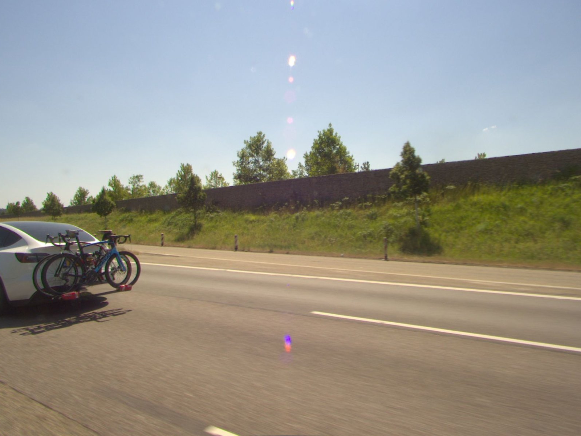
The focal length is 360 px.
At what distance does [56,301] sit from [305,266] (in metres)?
9.30

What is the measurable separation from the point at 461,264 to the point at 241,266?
30.0ft

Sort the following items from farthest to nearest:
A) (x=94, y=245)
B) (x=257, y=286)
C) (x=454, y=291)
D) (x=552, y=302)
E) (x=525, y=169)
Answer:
(x=525, y=169)
(x=257, y=286)
(x=454, y=291)
(x=552, y=302)
(x=94, y=245)

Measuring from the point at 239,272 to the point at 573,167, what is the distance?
2011cm

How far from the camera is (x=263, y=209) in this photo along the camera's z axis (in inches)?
1306

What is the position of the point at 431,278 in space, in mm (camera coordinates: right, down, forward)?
(4210, 1736, 10651)

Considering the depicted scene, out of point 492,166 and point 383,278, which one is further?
point 492,166

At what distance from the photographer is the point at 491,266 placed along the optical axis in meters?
14.4

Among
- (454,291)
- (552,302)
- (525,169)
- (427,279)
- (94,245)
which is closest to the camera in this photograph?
(94,245)

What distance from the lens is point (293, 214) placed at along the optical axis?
1187 inches

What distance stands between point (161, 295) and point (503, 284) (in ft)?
29.0

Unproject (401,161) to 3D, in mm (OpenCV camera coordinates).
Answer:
(6805, -3319, 22098)

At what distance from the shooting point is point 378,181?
27.4m

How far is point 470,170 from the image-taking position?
23648 millimetres

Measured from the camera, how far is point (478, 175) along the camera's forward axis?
919 inches

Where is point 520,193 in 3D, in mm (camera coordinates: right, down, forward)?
(13354, -1381, 20949)

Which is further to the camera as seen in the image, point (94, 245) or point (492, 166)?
point (492, 166)

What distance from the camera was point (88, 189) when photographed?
73.5 metres

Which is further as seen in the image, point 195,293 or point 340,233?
point 340,233

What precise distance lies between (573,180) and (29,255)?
2477 centimetres

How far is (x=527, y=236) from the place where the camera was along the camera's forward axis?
18.1 meters

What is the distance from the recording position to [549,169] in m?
21.2

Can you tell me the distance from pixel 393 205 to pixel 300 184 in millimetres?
9491
